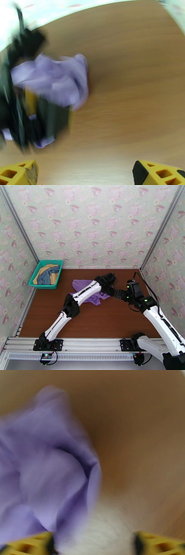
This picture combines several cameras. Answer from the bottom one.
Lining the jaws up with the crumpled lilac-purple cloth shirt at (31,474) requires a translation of 8 cm left and 1 cm up.
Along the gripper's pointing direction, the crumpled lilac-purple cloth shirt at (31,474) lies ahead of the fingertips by 8 cm.
